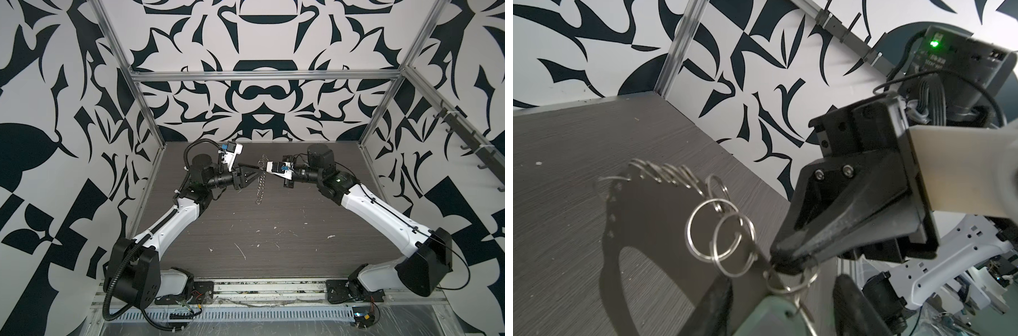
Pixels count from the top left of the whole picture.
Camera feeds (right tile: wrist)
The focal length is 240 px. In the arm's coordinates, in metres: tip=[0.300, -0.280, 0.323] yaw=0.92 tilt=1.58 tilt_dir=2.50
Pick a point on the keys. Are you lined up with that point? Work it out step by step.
Keys: pixel (768, 334)
Where the gripper would land if lowered straight down: (771, 299)
Gap right in the image ~ 0.006 m
Gap up in the image ~ -0.006 m
Image right, in the arm's axes = (cos(yaw), sin(yaw)) = (cos(0.92), sin(0.92)) = (0.606, 0.796)
Image up, in the arm's axes = (-sin(yaw), cos(yaw)) = (-0.796, 0.606)
Move = gap right * image right + gap up * image up = 0.006 * (0.606, 0.796) + (-0.006) * (-0.796, 0.606) = (0.008, 0.001) m
New position = tip + move = (0.300, -0.280) + (0.008, 0.001) = (0.308, -0.279) m
Distance to move = sqrt(0.008**2 + 0.001**2) = 0.008 m
Lined up (within 0.02 m)? 0.008 < 0.02, so yes
